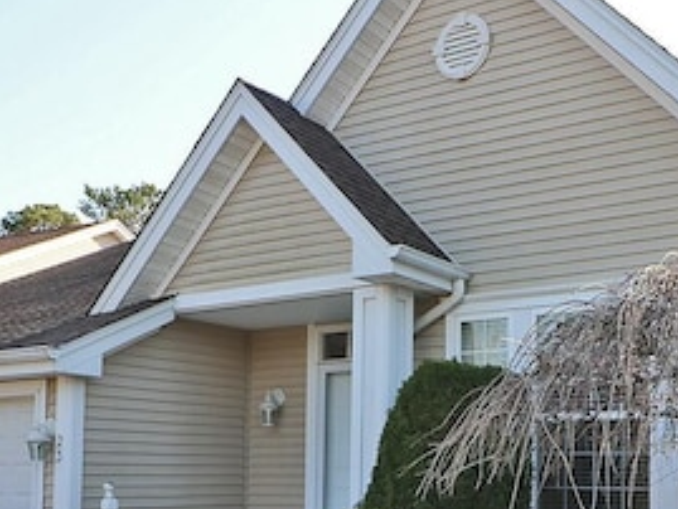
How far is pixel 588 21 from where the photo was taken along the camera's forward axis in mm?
8880

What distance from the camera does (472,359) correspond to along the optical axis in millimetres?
9164

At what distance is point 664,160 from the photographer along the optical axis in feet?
27.3

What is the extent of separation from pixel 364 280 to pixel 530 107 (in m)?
2.43

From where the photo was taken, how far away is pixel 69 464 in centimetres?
974

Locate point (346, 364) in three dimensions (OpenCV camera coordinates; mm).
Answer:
(100, 1268, 10710)

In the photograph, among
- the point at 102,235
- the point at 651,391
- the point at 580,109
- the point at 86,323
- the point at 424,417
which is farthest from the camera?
the point at 102,235

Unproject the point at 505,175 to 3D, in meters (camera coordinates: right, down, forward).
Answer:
(1.69, -0.80, 9.35)

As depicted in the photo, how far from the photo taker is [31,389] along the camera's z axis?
33.7 ft

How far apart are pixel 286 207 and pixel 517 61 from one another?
2.82 meters

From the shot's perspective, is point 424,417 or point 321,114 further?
point 321,114

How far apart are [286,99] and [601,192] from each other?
13.2 ft

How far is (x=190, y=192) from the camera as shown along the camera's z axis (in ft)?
34.5

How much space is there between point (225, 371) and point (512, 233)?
4.22m

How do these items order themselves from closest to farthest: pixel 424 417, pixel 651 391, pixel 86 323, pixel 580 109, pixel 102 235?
pixel 651 391 → pixel 424 417 → pixel 580 109 → pixel 86 323 → pixel 102 235

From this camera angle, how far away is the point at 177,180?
10.5m

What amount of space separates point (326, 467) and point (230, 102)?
414 cm

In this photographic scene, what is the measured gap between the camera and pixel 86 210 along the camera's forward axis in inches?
1752

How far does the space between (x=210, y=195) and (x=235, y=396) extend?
2.55 metres

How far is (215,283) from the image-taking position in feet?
34.3

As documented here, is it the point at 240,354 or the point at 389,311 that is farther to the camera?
the point at 240,354

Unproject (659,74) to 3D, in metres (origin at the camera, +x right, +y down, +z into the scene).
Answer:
(2.91, -1.65, 8.30)

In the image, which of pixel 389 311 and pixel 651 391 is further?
pixel 389 311
